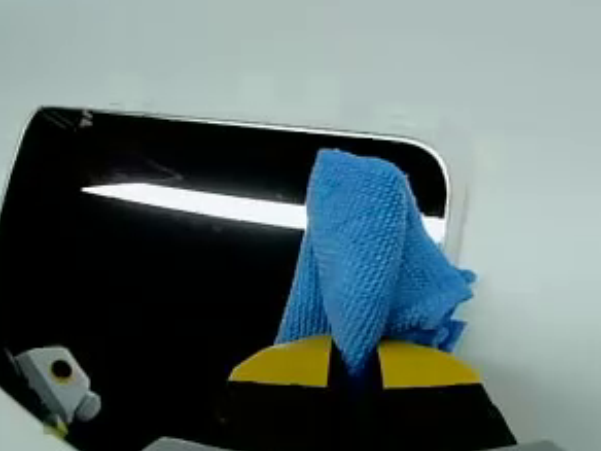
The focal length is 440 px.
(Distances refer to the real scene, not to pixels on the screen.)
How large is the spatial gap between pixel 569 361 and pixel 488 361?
1.10 inches

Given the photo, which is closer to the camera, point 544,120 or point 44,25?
point 544,120

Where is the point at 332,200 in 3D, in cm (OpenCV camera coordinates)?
(0.9, -0.7, 11.8)

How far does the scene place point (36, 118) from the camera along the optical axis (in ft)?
0.68

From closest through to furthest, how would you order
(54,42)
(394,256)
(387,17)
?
(394,256) < (387,17) < (54,42)

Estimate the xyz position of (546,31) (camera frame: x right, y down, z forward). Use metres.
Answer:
(0.096, -0.072, 0.136)

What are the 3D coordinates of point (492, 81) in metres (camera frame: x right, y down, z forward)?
(0.070, -0.051, 0.140)

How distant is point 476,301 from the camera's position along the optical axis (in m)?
0.13

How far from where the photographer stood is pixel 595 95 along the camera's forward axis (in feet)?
0.42

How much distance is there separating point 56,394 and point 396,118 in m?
0.19

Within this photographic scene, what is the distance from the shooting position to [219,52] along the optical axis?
180 mm

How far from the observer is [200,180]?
0.536 ft

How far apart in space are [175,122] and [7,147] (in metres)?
0.14

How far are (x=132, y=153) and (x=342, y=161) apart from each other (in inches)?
4.01

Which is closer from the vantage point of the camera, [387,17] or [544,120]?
[544,120]

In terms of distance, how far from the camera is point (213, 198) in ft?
0.53

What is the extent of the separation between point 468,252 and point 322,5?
0.12 metres

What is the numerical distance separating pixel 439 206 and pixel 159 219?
0.346ft

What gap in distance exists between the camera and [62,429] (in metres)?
0.17

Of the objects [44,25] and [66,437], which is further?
[44,25]

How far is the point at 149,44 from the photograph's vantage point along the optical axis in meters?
0.20

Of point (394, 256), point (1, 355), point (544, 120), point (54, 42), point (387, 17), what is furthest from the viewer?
point (54, 42)

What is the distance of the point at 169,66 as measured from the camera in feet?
0.62
